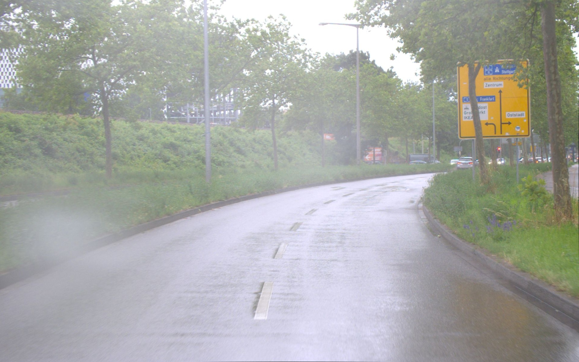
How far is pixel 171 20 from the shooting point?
1897 inches

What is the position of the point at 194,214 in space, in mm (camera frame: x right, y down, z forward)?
(-2328, 911, 25739)

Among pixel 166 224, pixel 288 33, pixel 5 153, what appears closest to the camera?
pixel 166 224

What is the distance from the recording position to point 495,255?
15.0 metres

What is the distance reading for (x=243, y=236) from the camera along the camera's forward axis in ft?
64.0

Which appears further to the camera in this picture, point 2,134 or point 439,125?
point 2,134

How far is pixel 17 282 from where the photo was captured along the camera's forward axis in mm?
12036

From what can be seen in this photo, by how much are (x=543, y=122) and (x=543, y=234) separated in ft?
83.6

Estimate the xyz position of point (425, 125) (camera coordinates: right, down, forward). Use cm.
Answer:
(561, -209, 4194)

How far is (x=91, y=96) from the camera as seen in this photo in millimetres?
54548

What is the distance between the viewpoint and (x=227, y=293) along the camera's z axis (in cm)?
1138

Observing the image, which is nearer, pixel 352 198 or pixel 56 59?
pixel 352 198

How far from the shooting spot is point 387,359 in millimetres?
7981

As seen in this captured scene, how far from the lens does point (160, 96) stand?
63.6 m

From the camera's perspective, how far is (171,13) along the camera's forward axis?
47.7m

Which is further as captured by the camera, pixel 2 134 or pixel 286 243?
pixel 2 134

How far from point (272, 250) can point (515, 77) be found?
2642 centimetres

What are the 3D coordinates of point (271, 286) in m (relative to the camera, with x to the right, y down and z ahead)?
(-0.19, 1.27, 12.13)

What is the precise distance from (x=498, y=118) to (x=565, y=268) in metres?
30.0

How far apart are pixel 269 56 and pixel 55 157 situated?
19040mm

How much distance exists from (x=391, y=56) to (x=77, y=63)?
756 inches

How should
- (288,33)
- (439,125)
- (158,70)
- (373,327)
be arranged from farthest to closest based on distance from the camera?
1. (288,33)
2. (158,70)
3. (439,125)
4. (373,327)

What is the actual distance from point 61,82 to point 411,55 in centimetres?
1801
